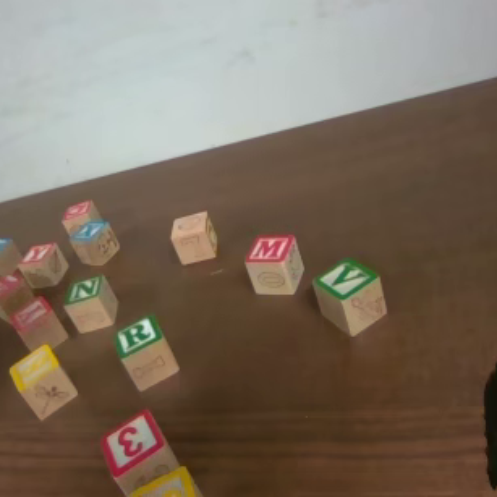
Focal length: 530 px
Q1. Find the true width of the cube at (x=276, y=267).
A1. 1.5 inches.

